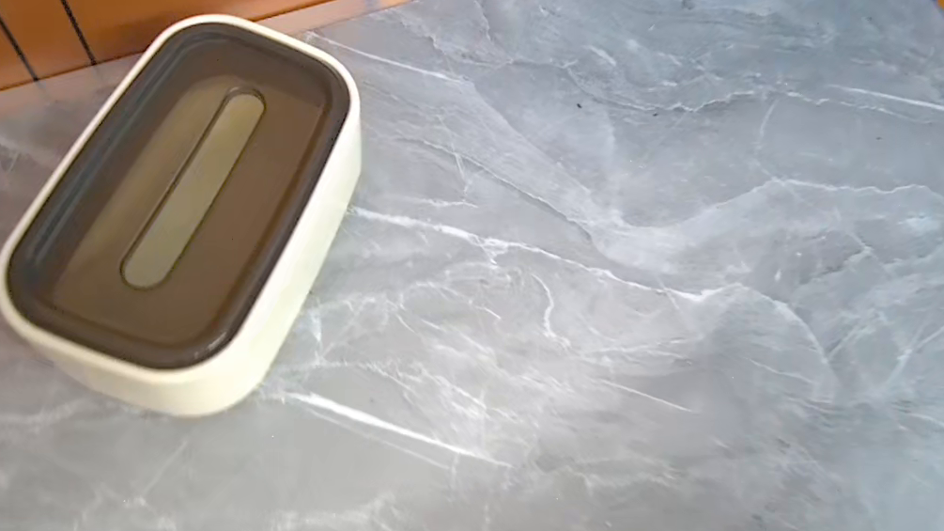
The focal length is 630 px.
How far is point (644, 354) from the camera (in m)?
0.418
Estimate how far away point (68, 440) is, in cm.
32.6
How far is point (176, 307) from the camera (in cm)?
29.6
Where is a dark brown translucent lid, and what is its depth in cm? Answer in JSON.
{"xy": [162, 226], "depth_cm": 31.1}
